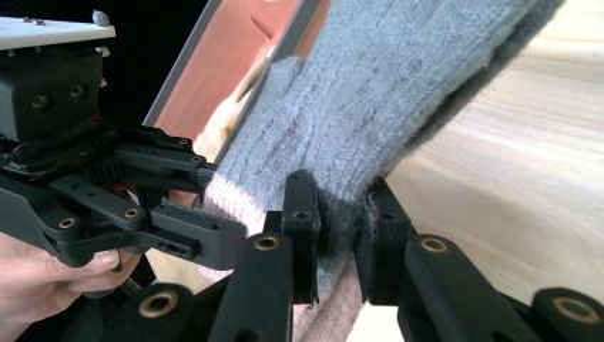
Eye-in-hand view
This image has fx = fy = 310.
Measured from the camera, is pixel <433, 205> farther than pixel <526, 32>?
yes
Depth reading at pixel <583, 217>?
16.1 cm
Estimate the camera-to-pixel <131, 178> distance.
17.2 cm
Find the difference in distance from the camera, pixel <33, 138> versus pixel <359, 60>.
4.5 cm
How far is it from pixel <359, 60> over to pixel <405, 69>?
1.8 cm
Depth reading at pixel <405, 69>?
8.7 cm
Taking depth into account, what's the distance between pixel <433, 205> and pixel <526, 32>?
15.1 cm
